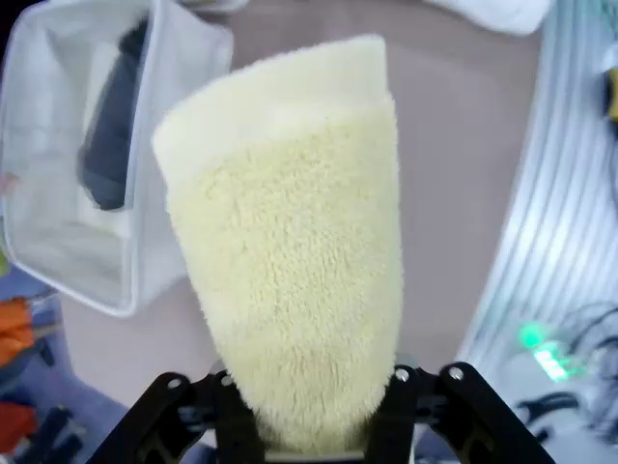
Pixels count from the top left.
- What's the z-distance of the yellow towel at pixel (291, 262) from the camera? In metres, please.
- Along the camera's viewing axis, the yellow towel at pixel (291, 262) is 0.081 m out.
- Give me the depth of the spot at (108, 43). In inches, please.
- From the lens, the spot at (108, 43) is about 13.5 in away.
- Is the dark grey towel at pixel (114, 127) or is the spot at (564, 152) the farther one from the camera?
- Of the dark grey towel at pixel (114, 127) and the spot at (564, 152), the one with the larger depth is the spot at (564, 152).
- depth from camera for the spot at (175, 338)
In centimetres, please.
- The spot at (175, 338) has a depth from the camera of 44.2 cm.
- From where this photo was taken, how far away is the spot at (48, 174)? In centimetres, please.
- The camera sees the spot at (48, 174) at a depth of 35.0 cm.
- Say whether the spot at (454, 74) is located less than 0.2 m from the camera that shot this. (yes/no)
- No
